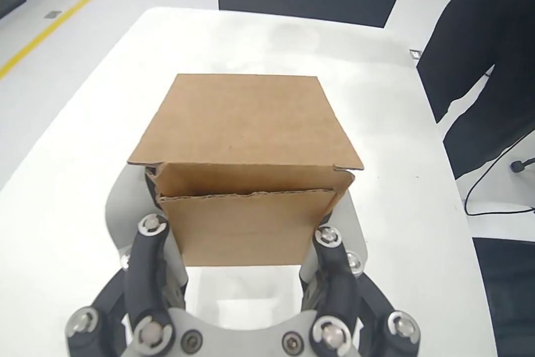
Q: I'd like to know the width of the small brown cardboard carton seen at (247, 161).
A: 7.3 centimeters
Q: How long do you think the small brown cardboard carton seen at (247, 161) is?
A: 10.4 centimeters
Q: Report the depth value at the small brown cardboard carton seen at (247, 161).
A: 8.3 centimeters
